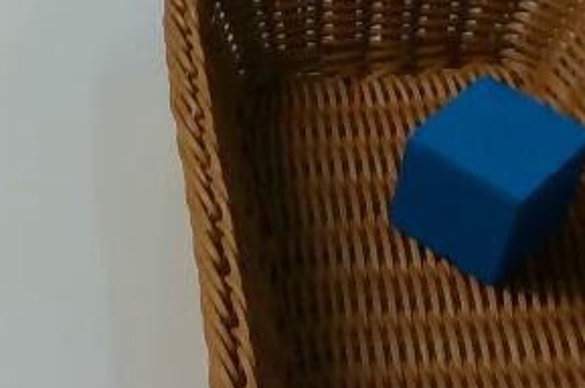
* **width across the blue cube:** 0.068 meters
* **the basket at pixel (201, 215) → the blue cube at pixel (490, 178) length:** 0.107 meters
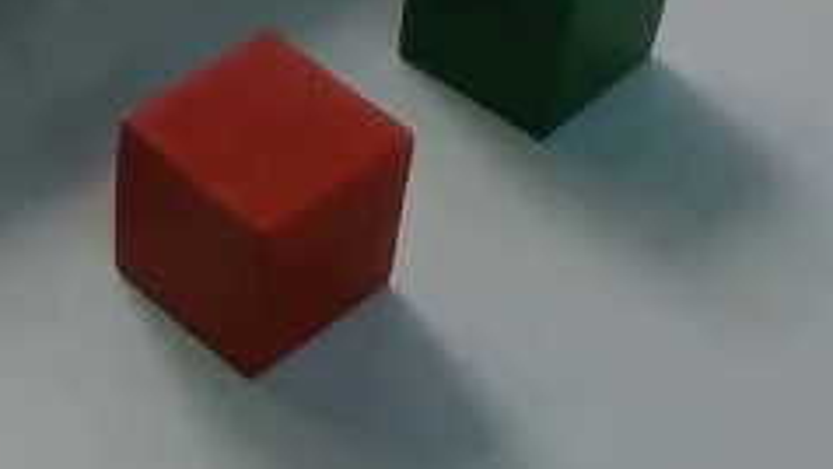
* **width across the red cube:** 0.074 meters
